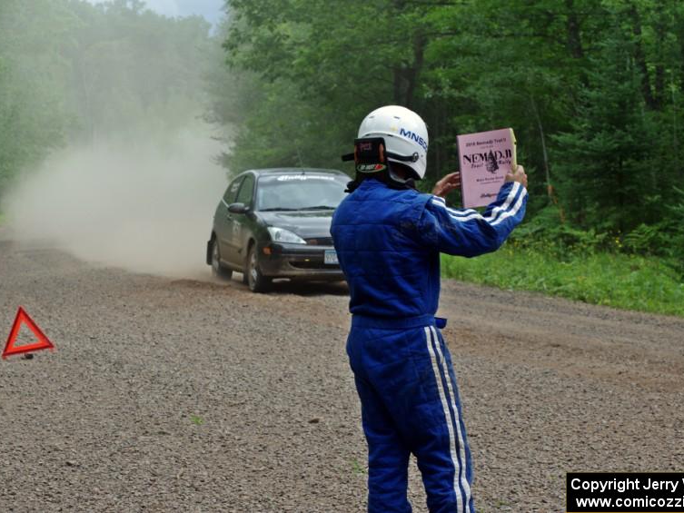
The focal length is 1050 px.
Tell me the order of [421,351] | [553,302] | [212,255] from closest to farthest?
[421,351] → [553,302] → [212,255]

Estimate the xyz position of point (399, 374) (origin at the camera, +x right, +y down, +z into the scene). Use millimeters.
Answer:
(214, 442, 3913)

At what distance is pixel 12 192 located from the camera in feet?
230

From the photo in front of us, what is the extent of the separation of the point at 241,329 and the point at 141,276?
7563mm

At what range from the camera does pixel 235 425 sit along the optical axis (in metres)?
7.32

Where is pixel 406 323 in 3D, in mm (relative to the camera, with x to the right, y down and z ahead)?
(241, 251, 3913)

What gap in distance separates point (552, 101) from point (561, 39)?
5.62 feet

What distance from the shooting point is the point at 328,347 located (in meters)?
10.6

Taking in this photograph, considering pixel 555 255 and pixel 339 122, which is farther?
pixel 339 122

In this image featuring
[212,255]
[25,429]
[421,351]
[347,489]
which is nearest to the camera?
[421,351]

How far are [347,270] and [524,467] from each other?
251 cm

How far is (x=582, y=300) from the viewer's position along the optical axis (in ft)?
52.5

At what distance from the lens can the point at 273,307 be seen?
44.5 feet

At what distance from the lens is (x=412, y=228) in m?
3.90

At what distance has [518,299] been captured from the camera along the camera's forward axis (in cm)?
1582

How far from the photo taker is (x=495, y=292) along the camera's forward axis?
656 inches

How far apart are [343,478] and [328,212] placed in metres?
10.4

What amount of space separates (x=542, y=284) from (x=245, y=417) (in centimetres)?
1051

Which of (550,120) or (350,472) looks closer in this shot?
(350,472)

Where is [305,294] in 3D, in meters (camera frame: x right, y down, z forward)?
(-0.53, 0.56, 15.35)

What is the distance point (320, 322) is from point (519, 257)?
937 cm

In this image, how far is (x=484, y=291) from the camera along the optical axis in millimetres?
16925

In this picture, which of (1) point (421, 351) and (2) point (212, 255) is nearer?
(1) point (421, 351)
